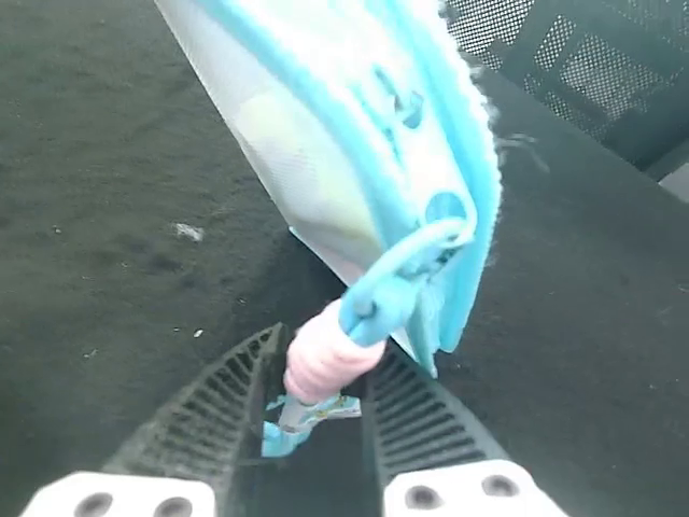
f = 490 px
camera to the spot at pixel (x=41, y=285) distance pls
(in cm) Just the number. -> 23.2
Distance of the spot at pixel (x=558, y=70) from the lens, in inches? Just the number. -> 19.1
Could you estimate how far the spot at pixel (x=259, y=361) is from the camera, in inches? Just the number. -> 4.5
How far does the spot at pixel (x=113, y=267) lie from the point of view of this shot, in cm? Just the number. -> 24.4
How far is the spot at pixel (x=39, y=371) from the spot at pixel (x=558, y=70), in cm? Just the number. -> 50.0
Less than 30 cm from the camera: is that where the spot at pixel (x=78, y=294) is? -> yep
